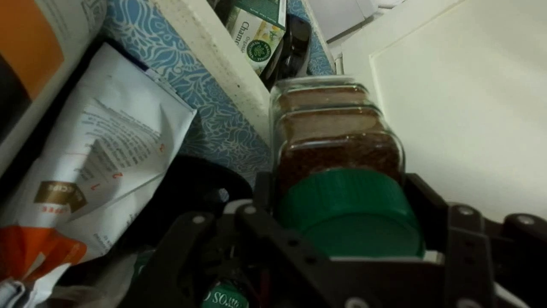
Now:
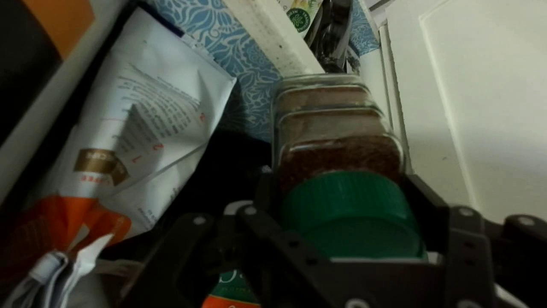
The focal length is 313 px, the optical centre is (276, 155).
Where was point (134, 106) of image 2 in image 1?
[97, 141]
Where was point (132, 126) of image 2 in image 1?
[93, 158]
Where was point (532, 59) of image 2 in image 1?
[457, 103]
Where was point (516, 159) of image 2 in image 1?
[442, 190]
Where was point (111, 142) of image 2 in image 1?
[73, 175]
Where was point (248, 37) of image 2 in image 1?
[209, 75]
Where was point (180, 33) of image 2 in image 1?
[145, 67]
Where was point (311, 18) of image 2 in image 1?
[272, 50]
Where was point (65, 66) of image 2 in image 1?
[33, 106]
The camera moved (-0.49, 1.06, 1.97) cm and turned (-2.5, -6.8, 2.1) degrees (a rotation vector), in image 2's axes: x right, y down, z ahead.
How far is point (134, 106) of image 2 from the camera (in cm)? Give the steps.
Same point in image 1: (97, 141)
Lens distortion: small
Corrected for the turn = (97, 141) rotated by (2.5, 6.8, -2.1) degrees = (142, 134)
Parallax in y = 134 − 106 = 28 px
Pixels from centre = 134 − 155 = -21 px
Depth = (focal length × move down − pixels from centre × move ahead) ÷ parallax = (313 × 1.06 − (-21) × 1.97) ÷ 28 = (331.78 − (-41.37)) ÷ 28 = 373.15 ÷ 28 = 13.3 cm
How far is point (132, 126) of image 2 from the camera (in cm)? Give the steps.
Same point in image 1: (93, 158)
Lens distortion: small
Corrected for the turn = (93, 158) rotated by (2.5, 6.8, -2.1) degrees = (140, 150)
Parallax in y = 150 − 126 = 24 px
Pixels from centre = 150 − 155 = -5 px
Depth = (focal length × move down − pixels from centre × move ahead) ÷ parallax = (313 × 1.06 − (-5) × 1.97) ÷ 24 = (331.78 − (-9.85)) ÷ 24 = 341.63 ÷ 24 = 14.2 cm
